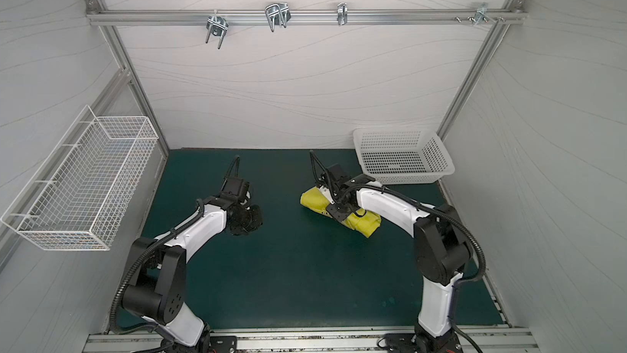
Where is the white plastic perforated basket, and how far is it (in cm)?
(409, 155), 122.1 cm
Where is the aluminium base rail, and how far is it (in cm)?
(264, 348), 76.4 cm
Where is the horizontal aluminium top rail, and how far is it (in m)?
(265, 17), 0.685 m
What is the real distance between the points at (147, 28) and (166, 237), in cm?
69.4
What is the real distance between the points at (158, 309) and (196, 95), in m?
0.789
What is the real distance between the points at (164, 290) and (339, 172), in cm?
50.8
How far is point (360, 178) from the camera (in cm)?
71.8
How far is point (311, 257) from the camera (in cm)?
91.9
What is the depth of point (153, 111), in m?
1.090
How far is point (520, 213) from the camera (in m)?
0.801
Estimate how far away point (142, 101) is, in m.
1.028
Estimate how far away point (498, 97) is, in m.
0.894
